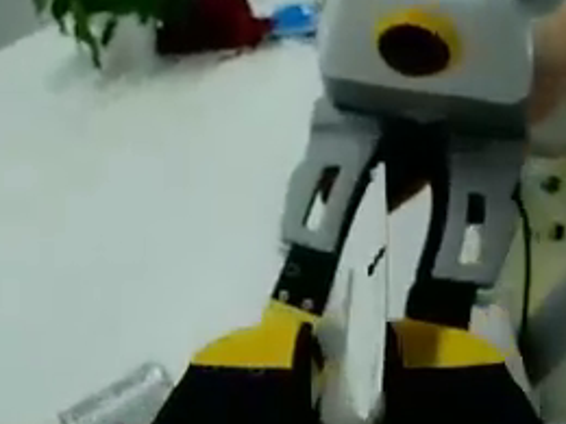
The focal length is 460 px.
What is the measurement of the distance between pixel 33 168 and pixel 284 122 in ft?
1.22

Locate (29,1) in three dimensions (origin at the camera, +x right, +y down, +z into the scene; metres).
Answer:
(-1.591, -1.166, 2.303)

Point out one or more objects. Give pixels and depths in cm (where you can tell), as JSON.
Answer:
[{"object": "white tube", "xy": [358, 309]}, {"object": "desk", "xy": [27, 246], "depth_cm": 44.4}]

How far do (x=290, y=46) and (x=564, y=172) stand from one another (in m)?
1.58

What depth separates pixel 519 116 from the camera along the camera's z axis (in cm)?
14.5

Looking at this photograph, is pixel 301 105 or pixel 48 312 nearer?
pixel 48 312

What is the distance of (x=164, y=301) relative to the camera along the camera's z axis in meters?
0.39

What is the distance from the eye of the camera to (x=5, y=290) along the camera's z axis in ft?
1.28

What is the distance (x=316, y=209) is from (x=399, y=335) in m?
0.08

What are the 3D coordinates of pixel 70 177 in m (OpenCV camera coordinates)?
(-0.276, -0.033, 0.559)

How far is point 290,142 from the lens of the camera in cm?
62.2

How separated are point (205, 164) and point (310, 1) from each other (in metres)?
0.77

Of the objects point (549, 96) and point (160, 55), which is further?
point (160, 55)

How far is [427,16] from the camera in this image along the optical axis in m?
0.12

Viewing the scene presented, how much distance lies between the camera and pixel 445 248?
153mm

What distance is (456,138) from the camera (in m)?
0.17

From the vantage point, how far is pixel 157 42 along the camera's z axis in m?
1.01

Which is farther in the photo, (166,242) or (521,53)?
(166,242)
